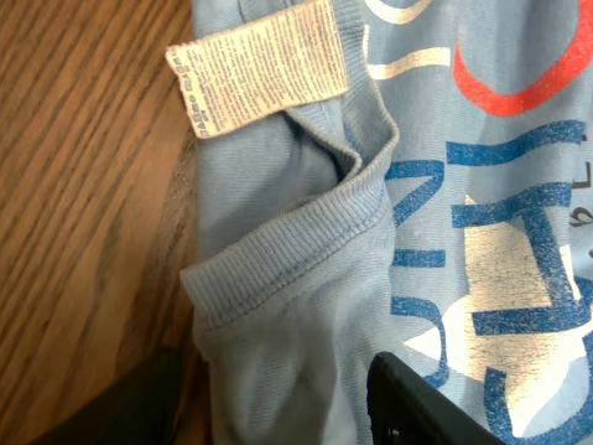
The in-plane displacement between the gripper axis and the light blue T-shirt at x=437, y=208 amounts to 51 millimetres right and 22 millimetres up.
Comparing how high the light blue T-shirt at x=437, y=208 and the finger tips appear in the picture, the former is higher.
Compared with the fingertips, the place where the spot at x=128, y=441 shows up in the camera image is lower.
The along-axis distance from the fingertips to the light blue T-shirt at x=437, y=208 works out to 44 millimetres.
